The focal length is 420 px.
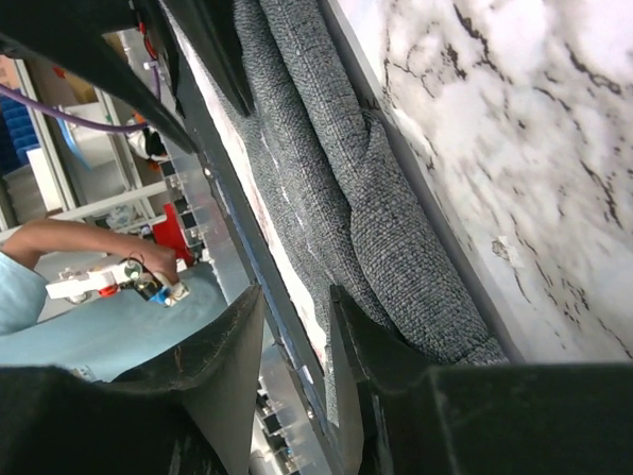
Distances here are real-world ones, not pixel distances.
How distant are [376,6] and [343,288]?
0.08 m

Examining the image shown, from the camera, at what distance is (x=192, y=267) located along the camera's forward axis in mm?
1084

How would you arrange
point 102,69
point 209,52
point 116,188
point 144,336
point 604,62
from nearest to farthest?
1. point 604,62
2. point 102,69
3. point 209,52
4. point 144,336
5. point 116,188

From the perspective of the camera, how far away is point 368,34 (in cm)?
9.8

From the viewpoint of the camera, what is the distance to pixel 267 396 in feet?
2.79

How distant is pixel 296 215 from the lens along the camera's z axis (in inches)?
5.63

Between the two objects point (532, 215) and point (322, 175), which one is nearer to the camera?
point (532, 215)

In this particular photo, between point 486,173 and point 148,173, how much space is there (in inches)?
89.97

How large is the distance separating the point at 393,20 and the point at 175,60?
329 millimetres

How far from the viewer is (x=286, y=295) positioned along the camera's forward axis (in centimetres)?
31.3

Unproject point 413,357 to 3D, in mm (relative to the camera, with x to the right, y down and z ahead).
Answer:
(19, 24, 84)

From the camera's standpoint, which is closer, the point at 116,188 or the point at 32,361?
the point at 32,361

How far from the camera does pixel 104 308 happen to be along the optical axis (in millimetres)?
938

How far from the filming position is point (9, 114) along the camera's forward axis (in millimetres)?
2097

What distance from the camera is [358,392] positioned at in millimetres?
61

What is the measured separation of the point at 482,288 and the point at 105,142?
2.33m

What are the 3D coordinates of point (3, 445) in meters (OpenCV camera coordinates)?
(-0.023, 0.016, 0.031)

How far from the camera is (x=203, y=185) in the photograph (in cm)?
49.4

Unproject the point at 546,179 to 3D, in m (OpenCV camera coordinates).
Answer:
(0.038, -0.010, 0.068)

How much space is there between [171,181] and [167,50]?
1.739 feet

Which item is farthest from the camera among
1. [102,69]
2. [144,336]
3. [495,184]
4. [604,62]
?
[144,336]

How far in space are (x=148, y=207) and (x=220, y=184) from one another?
1.97m

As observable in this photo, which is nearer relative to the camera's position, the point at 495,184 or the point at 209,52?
the point at 495,184
